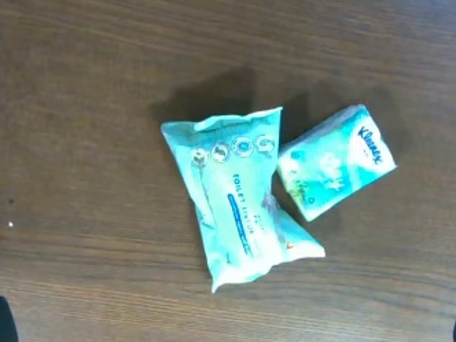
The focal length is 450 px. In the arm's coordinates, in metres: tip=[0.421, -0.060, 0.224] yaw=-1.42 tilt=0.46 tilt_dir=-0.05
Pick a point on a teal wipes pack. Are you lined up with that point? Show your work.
Teal wipes pack: pixel (224, 147)
Going straight down, the gripper lands at: (205, 209)
Offset right in the picture ≈ 0.011 m
Offset up in the picture ≈ 0.041 m
Picture right, in the arm's axes = (cos(yaw), sin(yaw)) = (cos(-1.42), sin(-1.42)) = (0.150, -0.989)
Picture up, in the arm's axes = (-sin(yaw), cos(yaw)) = (0.989, 0.150)
Move = offset right * picture right + offset up * picture up = 0.011 * (0.150, -0.989) + 0.041 * (0.989, 0.150) = (0.042, -0.005) m
Goal = tip + move = (0.421, -0.060) + (0.042, -0.005) = (0.463, -0.065) m
Length of the move = sqrt(0.042^2 + (-0.005)^2) = 0.042 m
Lined up (within 0.02 m)? 0.042 >= 0.02, so no
